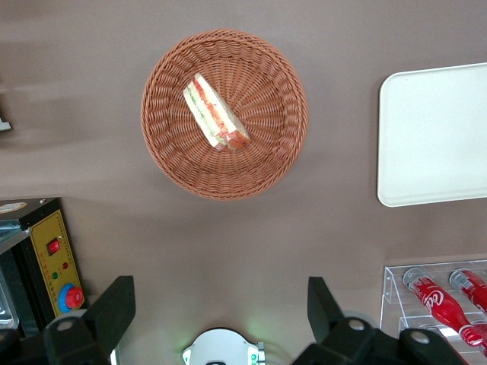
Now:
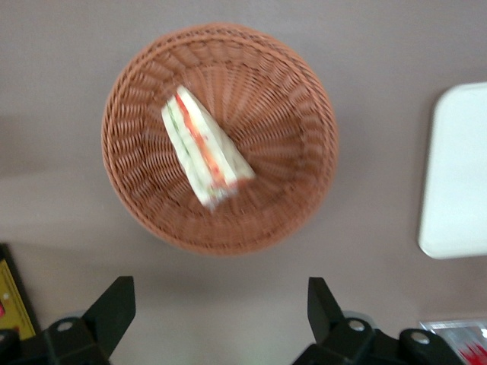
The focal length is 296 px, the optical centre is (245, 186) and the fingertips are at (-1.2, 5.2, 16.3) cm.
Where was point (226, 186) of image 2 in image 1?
[229, 133]
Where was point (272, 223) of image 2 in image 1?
[262, 175]
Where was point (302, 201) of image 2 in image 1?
[284, 158]
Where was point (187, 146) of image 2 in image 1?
[202, 111]
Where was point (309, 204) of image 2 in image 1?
[289, 159]
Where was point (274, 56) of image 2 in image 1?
[261, 51]
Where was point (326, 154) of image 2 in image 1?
[299, 121]
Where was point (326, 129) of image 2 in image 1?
[298, 102]
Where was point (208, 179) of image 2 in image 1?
[217, 130]
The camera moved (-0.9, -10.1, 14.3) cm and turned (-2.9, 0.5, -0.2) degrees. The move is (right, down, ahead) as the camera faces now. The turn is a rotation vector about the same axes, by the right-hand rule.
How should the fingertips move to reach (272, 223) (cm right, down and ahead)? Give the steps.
Match in image 1: (262, 175)
Lens distortion: small
Corrected for the turn = (262, 175) rotated by (2.9, -0.5, 0.2) degrees = (260, 160)
Disparity in y = 160 - 223 = -63 px
Pixels from centre = 160 - 186 = -26 px
Depth = (focal length · move down - pixels from centre · move ahead) / disparity = (296 · (-10.1) - (-26) · 14.3) / (-63) = (-2989.6 - (-371.8)) / (-63) = -2617.8 / (-63) = 41.6 cm
Right of the camera = (x - centre x) · depth / focal length = (272 - 245) · 41.6 / 296 = 3.8 cm
Down from the camera = (y - centre y) · depth / focal length = (223 - 186) · 41.6 / 296 = 5.2 cm
Offset = (right, down, depth) - fingertips = (3.8, 5.2, 41.6) - (-1.2, 5.2, 16.3) = (5.0, 0.0, 25.3) cm
Between the fingers? no
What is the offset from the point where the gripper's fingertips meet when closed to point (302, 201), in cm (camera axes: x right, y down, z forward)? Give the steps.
Match in image 1: (284, 158)
Lens distortion: small
Corrected for the turn = (284, 158) rotated by (2.9, -0.5, 0.2) degrees = (282, 143)
Disparity in y = 143 - 201 = -58 px
Pixels from centre = 143 - 186 = -43 px
Depth = (focal length · move down - pixels from centre · move ahead) / disparity = (296 · (-10.1) - (-43) · 14.3) / (-58) = (-2989.6 - (-614.9)) / (-58) = -2374.7 / (-58) = 40.9 cm
Right of the camera = (x - centre x) · depth / focal length = (302 - 245) · 40.9 / 296 = 7.9 cm
Down from the camera = (y - centre y) · depth / focal length = (201 - 186) · 40.9 / 296 = 2.1 cm
Offset = (right, down, depth) - fingertips = (7.9, 2.1, 40.9) - (-1.2, 5.2, 16.3) = (9.1, -3.1, 24.6) cm
Between the fingers? no
